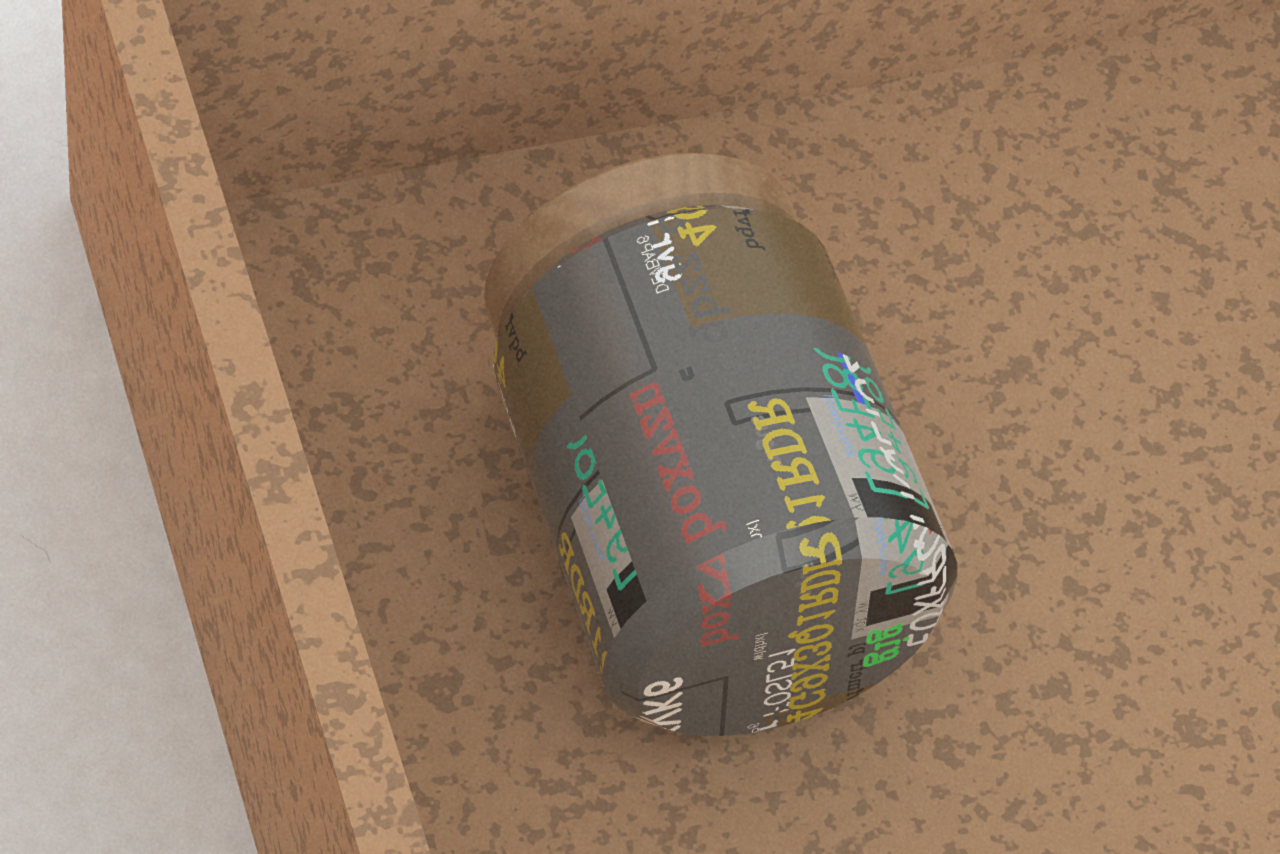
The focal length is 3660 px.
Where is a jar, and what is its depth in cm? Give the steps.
Position in the image: (712, 448)
Edges: (600, 173), (816, 714)
Apparent span = √((816 − 600)² + (714 − 173)²) = 583 px
Physical span ≈ 12.6 cm
Depth = focal length × physical span ÷ apparent span = 3660 × 12.6 ÷ 583 = 79.1 cm
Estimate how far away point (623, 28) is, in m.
0.86
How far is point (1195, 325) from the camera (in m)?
0.88
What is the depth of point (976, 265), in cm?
88.3
